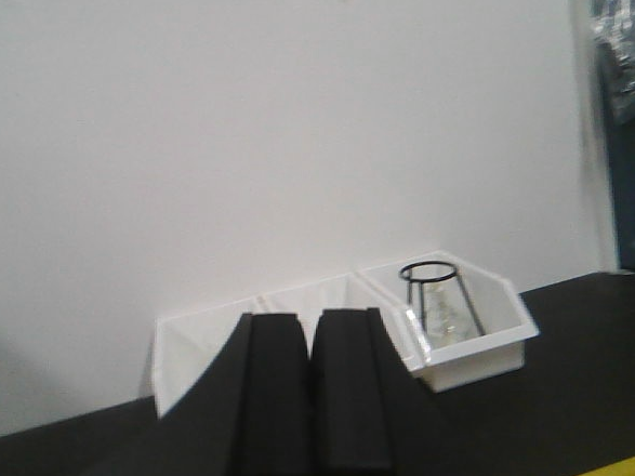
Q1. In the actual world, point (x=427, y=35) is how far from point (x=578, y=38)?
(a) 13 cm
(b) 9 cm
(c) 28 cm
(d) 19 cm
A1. c

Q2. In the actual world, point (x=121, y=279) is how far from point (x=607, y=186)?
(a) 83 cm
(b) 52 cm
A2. a

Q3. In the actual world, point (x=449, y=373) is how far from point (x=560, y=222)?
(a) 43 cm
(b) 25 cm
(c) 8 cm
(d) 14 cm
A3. a

